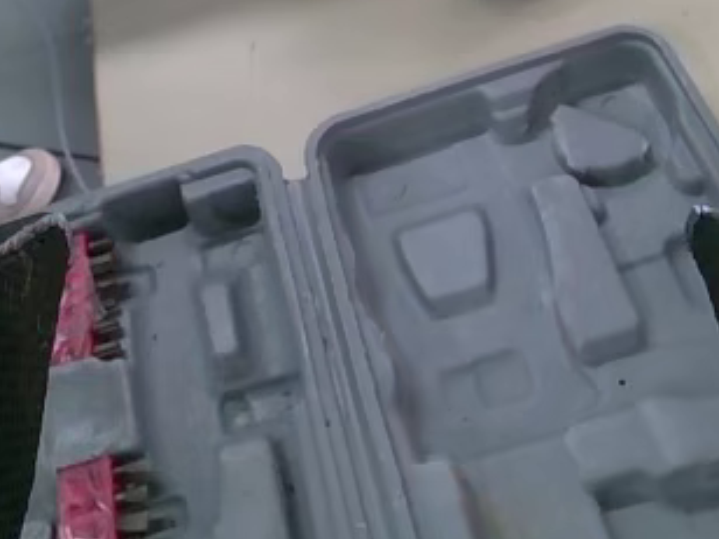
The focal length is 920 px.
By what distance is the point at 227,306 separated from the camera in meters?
0.287

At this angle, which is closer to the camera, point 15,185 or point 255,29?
point 255,29

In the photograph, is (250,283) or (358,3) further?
(358,3)

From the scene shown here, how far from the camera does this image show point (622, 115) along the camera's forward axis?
0.952ft

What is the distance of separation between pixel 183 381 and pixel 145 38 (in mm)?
157

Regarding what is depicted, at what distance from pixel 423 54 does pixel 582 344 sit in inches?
5.04

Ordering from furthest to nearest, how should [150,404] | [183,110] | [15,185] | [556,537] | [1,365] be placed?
1. [15,185]
2. [183,110]
3. [150,404]
4. [556,537]
5. [1,365]

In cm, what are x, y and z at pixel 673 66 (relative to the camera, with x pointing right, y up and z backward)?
(9.6, 6.3, -28.2)

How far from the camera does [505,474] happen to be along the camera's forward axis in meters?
0.250

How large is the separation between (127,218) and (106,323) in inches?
1.46

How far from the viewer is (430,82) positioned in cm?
32.3

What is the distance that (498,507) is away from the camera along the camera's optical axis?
24.6 centimetres

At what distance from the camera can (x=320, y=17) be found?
13.78 inches

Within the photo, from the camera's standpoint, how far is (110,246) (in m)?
0.306

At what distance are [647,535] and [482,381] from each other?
0.188 feet

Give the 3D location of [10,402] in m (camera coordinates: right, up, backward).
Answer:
(-0.031, -0.012, -0.082)

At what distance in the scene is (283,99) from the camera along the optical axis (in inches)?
13.14

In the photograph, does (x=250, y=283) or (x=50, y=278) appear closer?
(x=50, y=278)

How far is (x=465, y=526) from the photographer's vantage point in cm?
23.7

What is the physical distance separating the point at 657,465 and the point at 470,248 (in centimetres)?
8.0

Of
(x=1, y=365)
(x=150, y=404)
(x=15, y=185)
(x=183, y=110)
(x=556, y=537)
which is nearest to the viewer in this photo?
(x=1, y=365)

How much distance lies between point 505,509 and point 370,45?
175mm

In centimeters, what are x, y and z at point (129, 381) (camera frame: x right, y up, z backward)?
(-7.1, -3.4, -28.1)
